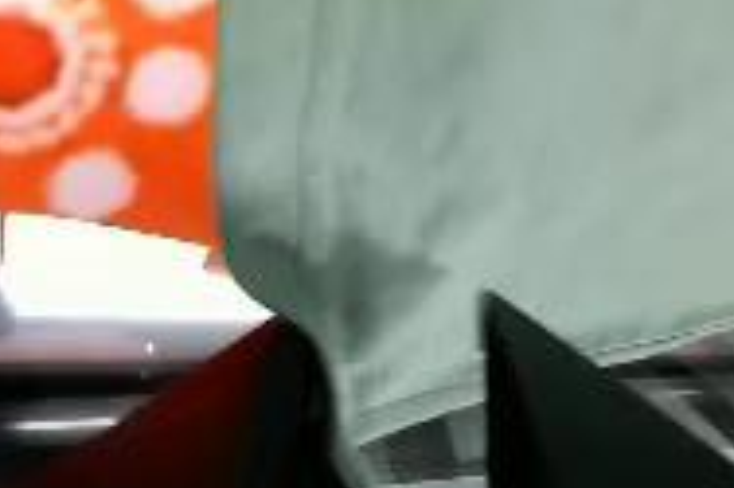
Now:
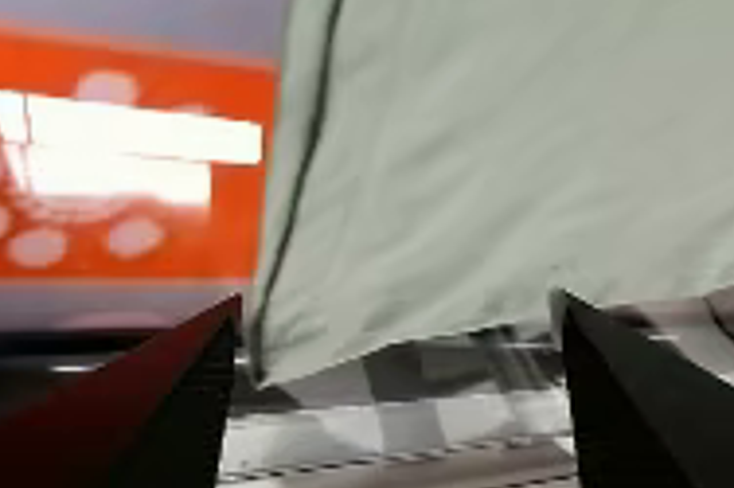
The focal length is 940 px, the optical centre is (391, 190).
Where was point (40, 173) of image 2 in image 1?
out of view
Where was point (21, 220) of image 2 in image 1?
out of view
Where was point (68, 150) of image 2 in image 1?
out of view
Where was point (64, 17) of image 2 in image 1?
out of view
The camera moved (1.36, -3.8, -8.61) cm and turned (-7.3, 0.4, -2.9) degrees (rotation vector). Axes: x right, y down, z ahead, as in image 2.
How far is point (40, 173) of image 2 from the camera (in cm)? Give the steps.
In image 1: out of view, so can't triangulate
Depth ≈ 22.6 cm
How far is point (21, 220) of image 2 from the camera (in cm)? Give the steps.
In image 1: out of view, so can't triangulate
Depth ≈ 23.5 cm
